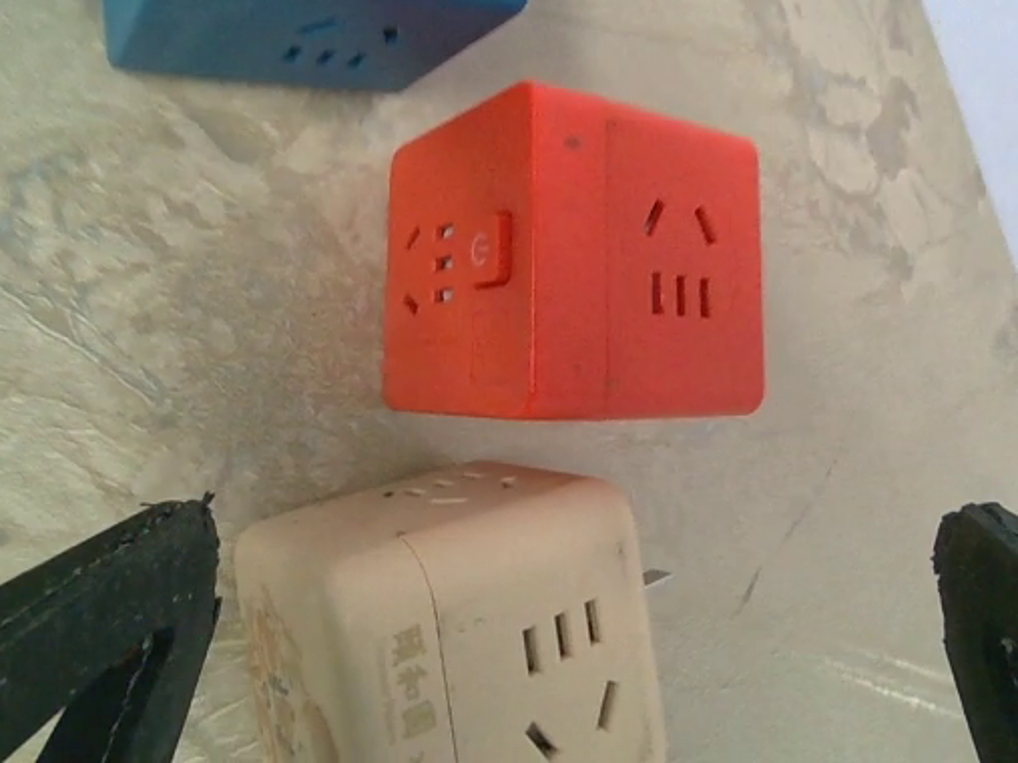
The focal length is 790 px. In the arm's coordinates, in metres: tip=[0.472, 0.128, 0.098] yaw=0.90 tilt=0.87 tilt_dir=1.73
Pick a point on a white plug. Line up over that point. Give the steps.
White plug: pixel (454, 613)
Spot straight below the gripper: (419, 511)
Offset right in the picture ~ 0.001 m
Offset up in the picture ~ -0.014 m
Picture right, in the arm's axes = (cos(yaw), sin(yaw)) = (cos(0.90), sin(0.90)) = (0.622, 0.783)
Picture up, in the arm's axes = (-sin(yaw), cos(yaw)) = (-0.783, 0.622)
Move = offset right * picture right + offset up * picture up = 0.001 * (0.622, 0.783) + (-0.014) * (-0.783, 0.622) = (0.012, -0.008) m
Goal = tip + move = (0.472, 0.128) + (0.012, -0.008) = (0.484, 0.120) m
Length of the move = sqrt(0.012**2 + (-0.008)**2) = 0.014 m
Lined up already (within 0.02 m)? 0.014 < 0.02, so yes
